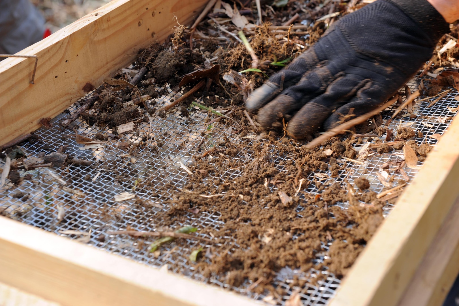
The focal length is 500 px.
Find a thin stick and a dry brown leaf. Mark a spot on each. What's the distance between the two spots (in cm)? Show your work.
Thin stick: at (158, 234), depth ≈ 45.6 cm
Dry brown leaf: at (202, 75), depth ≈ 63.0 cm
Difference in the image plane ≈ 17.6 cm
Depth difference = 63.0 − 45.6 = 17.4 cm
Total distance = √(difference in the image plane² + depth difference²) = √(17.6² + 17.4²) = 24.7 cm
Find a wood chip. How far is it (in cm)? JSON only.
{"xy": [390, 190], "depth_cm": 48.4}
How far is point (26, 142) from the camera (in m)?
0.55
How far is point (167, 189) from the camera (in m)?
0.51
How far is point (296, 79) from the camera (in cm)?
58.0
